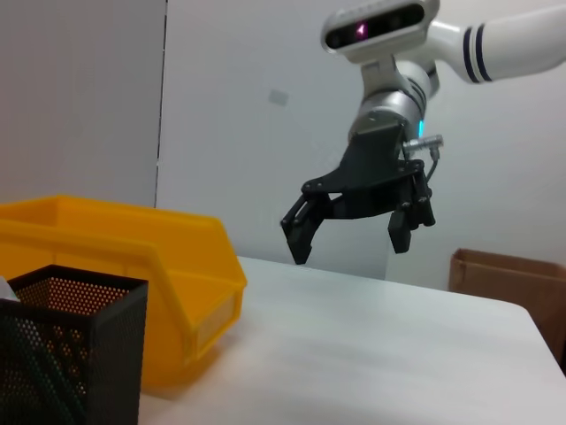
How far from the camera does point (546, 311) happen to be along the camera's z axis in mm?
2394

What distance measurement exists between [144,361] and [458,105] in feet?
7.60

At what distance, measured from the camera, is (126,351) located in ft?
1.08

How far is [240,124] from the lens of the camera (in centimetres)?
87.3

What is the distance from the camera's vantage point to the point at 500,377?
1.692ft

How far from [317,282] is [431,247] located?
195.7 cm

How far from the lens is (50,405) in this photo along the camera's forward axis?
29.7cm

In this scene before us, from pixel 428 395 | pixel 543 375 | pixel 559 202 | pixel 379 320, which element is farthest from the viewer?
pixel 559 202

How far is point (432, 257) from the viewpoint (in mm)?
2609

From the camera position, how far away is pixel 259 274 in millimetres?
780

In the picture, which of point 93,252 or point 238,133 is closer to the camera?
point 93,252

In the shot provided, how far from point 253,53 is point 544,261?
209.8 centimetres

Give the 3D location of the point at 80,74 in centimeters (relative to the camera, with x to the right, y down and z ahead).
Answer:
(-24.9, -17.8, 69.0)

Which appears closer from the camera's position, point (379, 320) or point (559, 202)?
point (379, 320)

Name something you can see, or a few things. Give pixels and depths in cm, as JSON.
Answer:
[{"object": "bin", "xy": [123, 257], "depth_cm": 40.9}]

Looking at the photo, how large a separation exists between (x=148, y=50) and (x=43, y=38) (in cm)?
23.6

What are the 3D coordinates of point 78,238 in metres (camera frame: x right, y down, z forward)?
(-0.152, 0.018, 0.415)

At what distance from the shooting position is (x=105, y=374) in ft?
1.01
